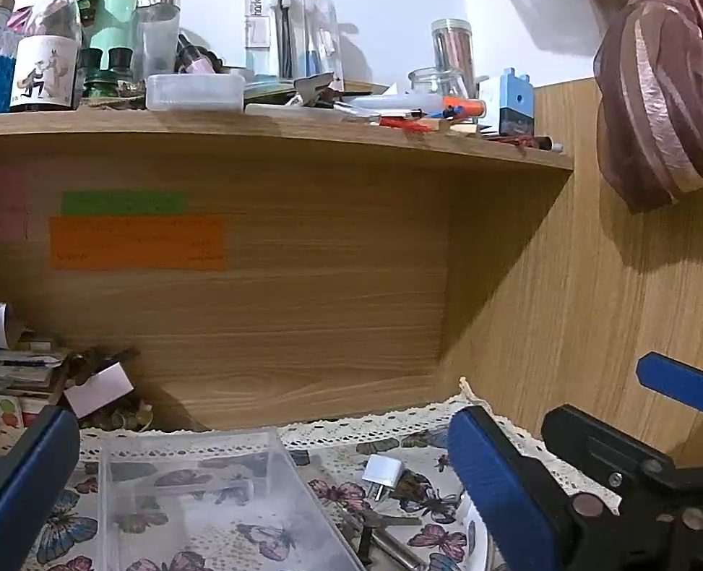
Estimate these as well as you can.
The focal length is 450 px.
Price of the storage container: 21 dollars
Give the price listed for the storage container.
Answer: The storage container is listed at 21 dollars.
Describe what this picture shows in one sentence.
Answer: A blue and black gripper is seen in front of a wooden desk nook, with a cluttered shelf above and a clear plastic container, a white plug adapter and metal tools on a butterfly-patterned cloth below.
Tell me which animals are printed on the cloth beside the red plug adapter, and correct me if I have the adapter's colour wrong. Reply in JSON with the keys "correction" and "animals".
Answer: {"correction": "The plug adapter is white, not red.", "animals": "butterflies"}
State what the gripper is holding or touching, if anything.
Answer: The gripper doesn't appear to be holding anything.
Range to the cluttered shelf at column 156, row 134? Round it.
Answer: 27 centimeters
